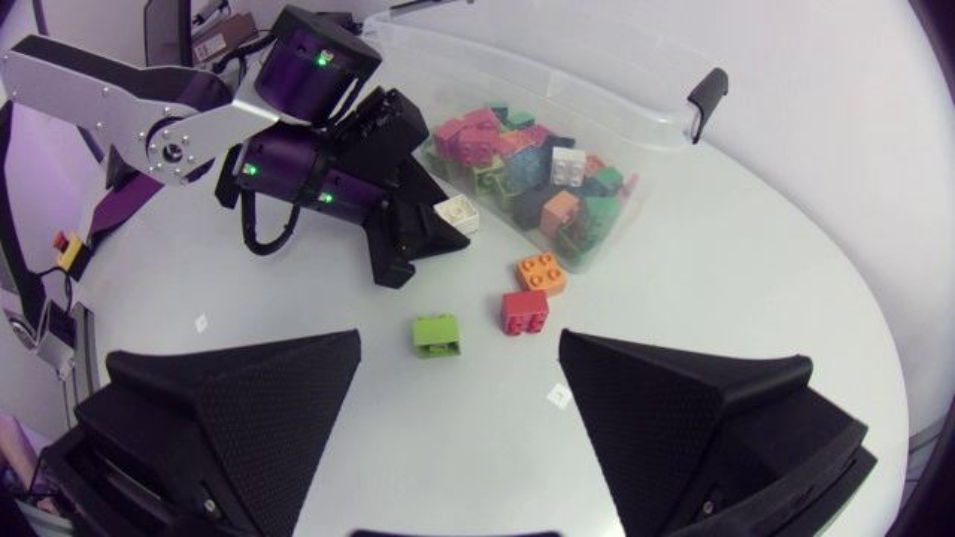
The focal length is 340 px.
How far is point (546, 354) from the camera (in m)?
0.25
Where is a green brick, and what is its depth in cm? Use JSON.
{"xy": [434, 334], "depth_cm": 22.9}
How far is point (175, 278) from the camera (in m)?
0.30
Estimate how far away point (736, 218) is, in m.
0.32
